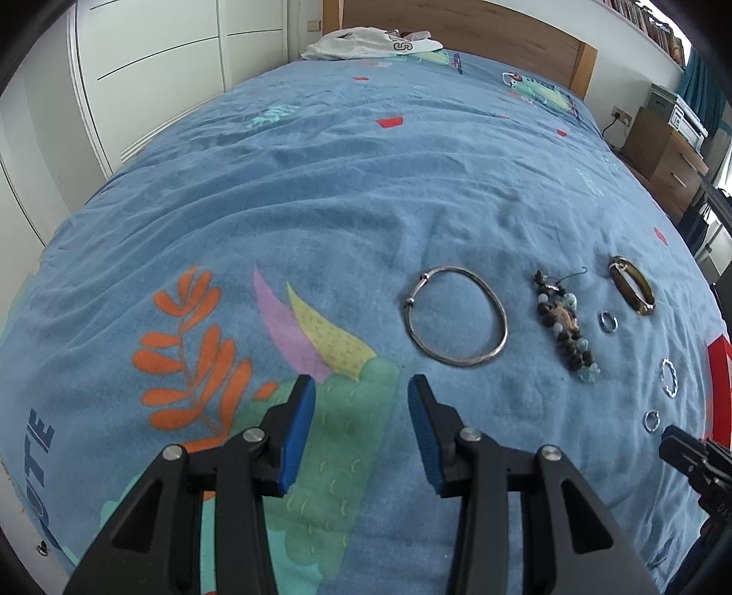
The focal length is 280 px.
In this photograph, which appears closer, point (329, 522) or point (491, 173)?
point (329, 522)

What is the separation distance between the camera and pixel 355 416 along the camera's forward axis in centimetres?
13.4

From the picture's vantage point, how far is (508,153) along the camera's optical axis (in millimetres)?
302

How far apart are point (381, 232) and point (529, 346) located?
128 millimetres

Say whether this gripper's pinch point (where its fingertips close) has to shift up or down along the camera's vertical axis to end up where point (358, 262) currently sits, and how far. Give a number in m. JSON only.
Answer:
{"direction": "up", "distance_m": 0.065}

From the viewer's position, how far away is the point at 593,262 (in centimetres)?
19.9

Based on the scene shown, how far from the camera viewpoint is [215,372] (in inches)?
5.59

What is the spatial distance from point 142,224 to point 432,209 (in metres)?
0.283

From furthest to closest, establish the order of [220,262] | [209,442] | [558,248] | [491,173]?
1. [491,173]
2. [558,248]
3. [220,262]
4. [209,442]

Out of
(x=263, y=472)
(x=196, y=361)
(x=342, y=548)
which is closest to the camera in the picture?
(x=263, y=472)

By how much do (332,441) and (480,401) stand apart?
0.082 metres

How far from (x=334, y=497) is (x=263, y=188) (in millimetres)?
233

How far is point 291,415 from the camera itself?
8.9 centimetres

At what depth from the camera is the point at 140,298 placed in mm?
165

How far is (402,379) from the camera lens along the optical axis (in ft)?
0.480

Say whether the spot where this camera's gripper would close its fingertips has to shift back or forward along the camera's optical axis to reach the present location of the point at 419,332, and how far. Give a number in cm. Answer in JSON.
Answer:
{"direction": "forward", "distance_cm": 3.1}

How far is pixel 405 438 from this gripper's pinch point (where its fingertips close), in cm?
3.7

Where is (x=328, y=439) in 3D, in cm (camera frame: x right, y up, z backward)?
(-1.7, -6.5, -12.8)

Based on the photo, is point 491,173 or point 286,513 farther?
point 491,173

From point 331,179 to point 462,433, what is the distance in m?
0.219

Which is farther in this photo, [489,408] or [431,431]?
[489,408]

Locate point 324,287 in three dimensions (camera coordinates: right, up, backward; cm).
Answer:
(-2.4, 1.3, -17.2)

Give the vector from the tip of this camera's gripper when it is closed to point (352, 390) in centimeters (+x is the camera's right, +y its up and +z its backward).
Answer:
(-0.5, -0.8, -1.1)

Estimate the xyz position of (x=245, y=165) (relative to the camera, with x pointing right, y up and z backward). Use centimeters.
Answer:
(-12.0, 14.6, -24.4)

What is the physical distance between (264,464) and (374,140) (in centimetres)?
30.9

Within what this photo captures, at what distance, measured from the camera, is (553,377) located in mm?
147

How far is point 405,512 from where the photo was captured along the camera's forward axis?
0.110m
